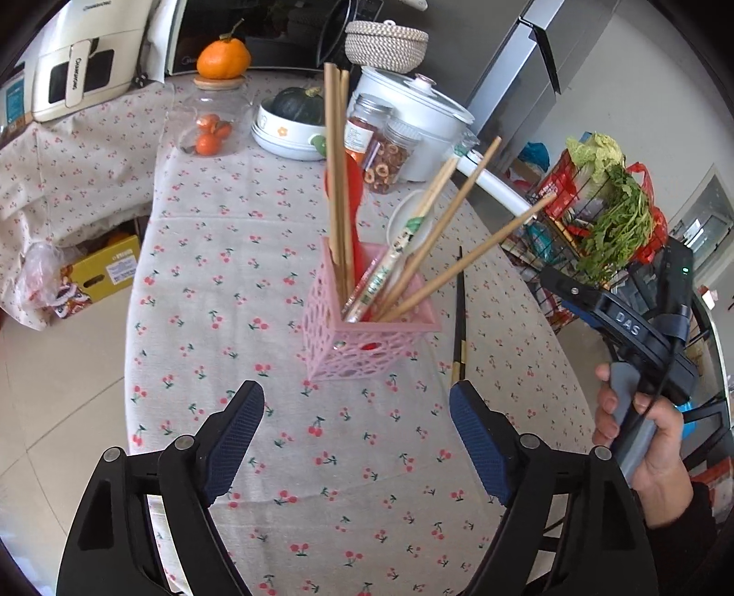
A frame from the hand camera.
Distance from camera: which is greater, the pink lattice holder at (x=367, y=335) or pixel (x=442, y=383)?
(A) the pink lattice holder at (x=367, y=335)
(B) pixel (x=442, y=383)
B
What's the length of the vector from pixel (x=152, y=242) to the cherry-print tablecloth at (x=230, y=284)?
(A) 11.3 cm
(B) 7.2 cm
A
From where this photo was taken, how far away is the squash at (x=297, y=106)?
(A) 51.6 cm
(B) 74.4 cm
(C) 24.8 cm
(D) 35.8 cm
D
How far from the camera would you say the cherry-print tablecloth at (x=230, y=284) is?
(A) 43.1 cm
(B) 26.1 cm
B
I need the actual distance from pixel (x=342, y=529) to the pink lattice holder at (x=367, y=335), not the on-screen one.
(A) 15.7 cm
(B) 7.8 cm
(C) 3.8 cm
A
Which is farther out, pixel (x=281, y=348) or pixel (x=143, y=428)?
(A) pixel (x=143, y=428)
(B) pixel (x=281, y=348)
B
